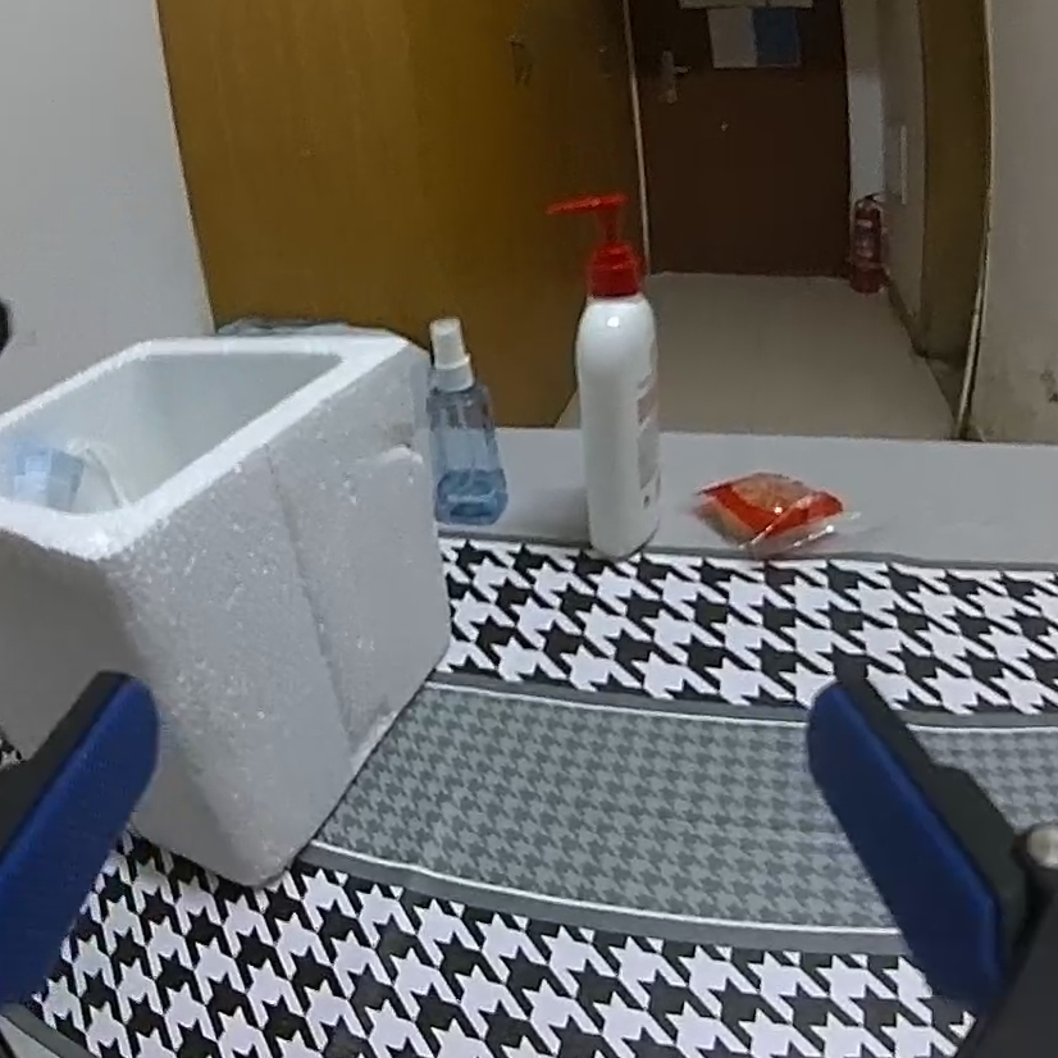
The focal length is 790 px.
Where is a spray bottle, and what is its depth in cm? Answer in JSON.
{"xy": [464, 442], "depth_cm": 49.2}
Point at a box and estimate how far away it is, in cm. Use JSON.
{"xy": [250, 583], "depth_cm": 24.3}
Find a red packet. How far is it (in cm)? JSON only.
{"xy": [775, 509], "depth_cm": 43.0}
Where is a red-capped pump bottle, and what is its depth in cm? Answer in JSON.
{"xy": [618, 404], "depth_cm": 40.7}
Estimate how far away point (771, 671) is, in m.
0.346
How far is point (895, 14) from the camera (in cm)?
247.6
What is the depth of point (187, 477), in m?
0.231
